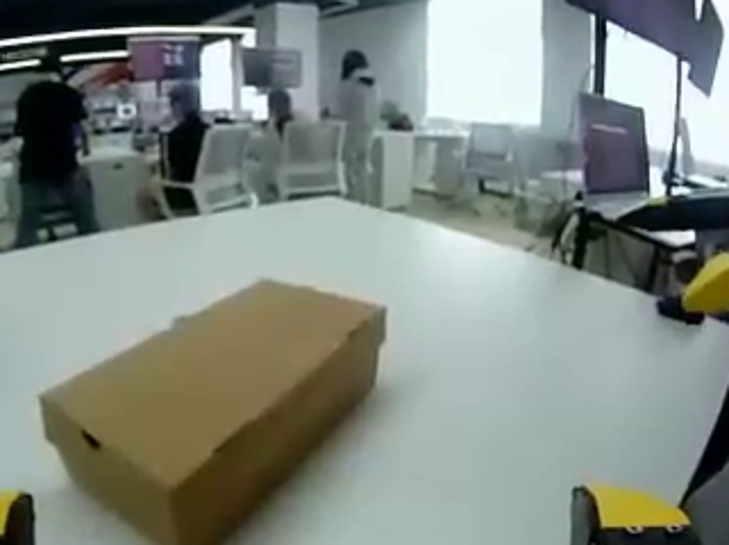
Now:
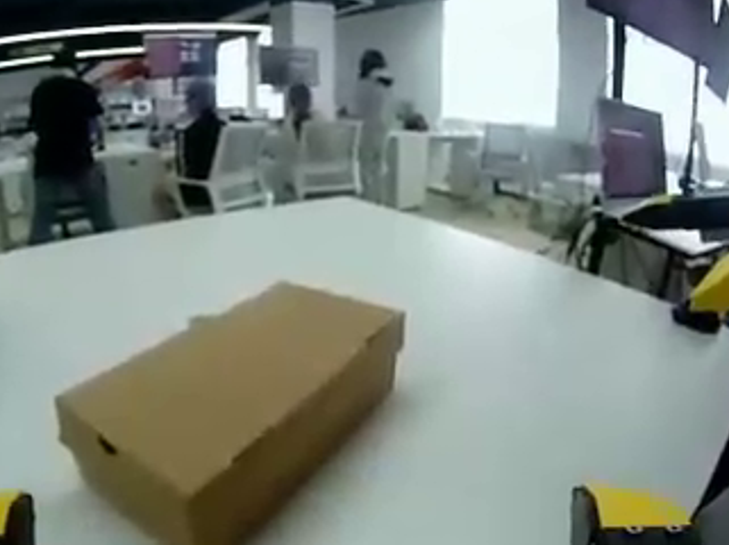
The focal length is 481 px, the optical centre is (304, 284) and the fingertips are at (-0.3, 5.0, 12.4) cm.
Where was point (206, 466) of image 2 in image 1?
[188, 458]
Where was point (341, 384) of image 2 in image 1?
[321, 380]
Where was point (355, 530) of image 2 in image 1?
[338, 524]
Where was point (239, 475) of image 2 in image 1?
[221, 467]
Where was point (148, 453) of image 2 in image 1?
[132, 447]
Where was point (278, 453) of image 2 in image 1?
[259, 447]
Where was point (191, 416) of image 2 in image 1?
[174, 410]
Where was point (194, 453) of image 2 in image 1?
[176, 446]
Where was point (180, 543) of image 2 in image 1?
[166, 538]
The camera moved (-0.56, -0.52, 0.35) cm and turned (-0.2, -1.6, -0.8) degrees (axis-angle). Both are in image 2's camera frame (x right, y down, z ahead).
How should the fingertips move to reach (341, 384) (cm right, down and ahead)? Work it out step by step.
Same point in image 1: (321, 380)
Lens distortion: small
With the camera's turn undone = (321, 380) rotated by (0.2, 1.6, 0.8) degrees = (333, 379)
Shift in x = 333 - 341 = -8 px, too small to triangulate
Depth ≈ 38.6 cm
Right of the camera ≈ 3.1 cm
Down from the camera ≈ 8.2 cm
Offset = (right, down, depth) - fingertips = (3.1, 8.2, 38.6) - (-0.3, 5.0, 12.4) = (3.4, 3.2, 26.2) cm
Would closing now pinch that exact spot? no
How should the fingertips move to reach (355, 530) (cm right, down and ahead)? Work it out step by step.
Same point in image 1: (338, 524)
Lens distortion: too large to triangulate
Depth ≈ 32.8 cm
Right of the camera ≈ 3.9 cm
Down from the camera ≈ 18.6 cm
Offset = (right, down, depth) - fingertips = (3.9, 18.6, 32.8) - (-0.3, 5.0, 12.4) = (4.2, 13.6, 20.4) cm
Would closing now pinch that exact spot? no
